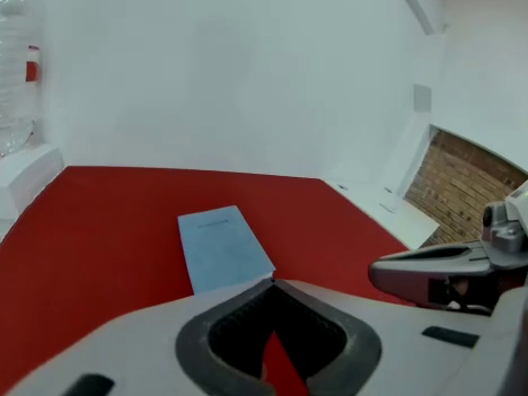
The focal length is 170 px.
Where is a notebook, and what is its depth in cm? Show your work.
Position in the image: (222, 246)
Edges: (183, 256), (258, 241)
Span in the image = √((258 - 183)² + (256 - 241)²) = 76 px
True span ≈ 16.5 cm
Distance from the camera = focal length · true span / span in the image = 170 · 16.5 / 76 = 36.9 cm
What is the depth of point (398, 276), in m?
0.111
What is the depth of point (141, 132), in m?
0.483
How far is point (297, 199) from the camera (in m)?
0.664
